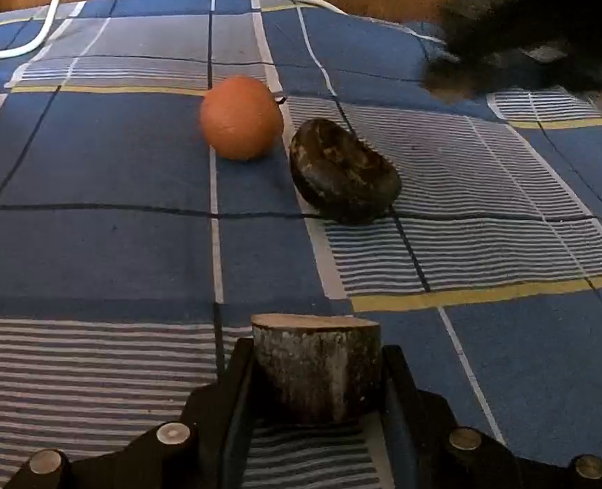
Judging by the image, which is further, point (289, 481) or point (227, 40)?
point (227, 40)

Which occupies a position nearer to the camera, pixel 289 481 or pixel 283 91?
pixel 289 481

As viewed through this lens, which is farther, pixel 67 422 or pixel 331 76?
pixel 331 76

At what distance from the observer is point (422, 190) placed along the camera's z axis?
20.4 cm

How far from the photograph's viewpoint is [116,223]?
0.502 feet

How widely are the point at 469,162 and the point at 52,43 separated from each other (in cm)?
31.3

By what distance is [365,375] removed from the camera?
0.326 feet

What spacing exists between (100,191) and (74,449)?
0.11m

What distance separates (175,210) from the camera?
0.16 meters

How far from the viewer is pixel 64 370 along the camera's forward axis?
0.353ft

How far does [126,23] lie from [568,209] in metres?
0.36

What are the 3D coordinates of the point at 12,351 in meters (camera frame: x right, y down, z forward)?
(-0.089, 0.033, 0.107)

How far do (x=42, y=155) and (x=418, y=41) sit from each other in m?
0.30

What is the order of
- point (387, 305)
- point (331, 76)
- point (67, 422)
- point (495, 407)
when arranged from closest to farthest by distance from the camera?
point (67, 422)
point (495, 407)
point (387, 305)
point (331, 76)

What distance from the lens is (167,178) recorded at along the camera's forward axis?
178mm

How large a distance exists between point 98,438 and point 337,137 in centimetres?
14.2

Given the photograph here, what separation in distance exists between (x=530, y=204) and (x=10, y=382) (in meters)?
0.25

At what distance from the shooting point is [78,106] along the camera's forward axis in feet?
0.68

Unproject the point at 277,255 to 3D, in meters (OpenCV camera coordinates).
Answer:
(-0.008, 0.004, 0.157)

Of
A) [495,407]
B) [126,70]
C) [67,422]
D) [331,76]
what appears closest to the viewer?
[67,422]

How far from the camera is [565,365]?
13.6 cm

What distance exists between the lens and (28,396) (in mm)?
98

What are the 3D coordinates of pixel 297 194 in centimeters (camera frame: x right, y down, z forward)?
(-0.2, -2.2, 18.5)
